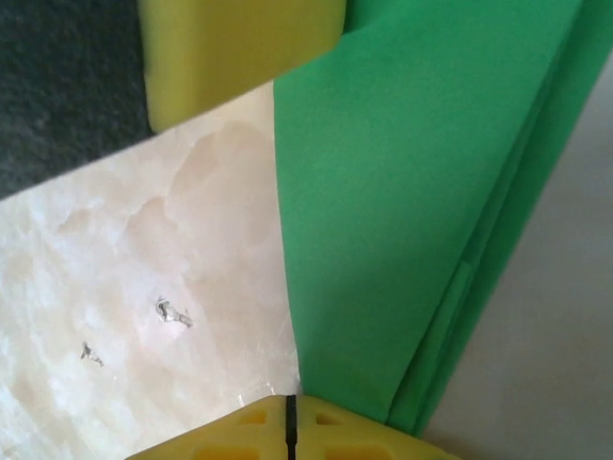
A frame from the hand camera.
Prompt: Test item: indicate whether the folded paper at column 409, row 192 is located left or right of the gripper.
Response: right

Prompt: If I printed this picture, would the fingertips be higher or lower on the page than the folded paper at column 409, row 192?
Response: lower

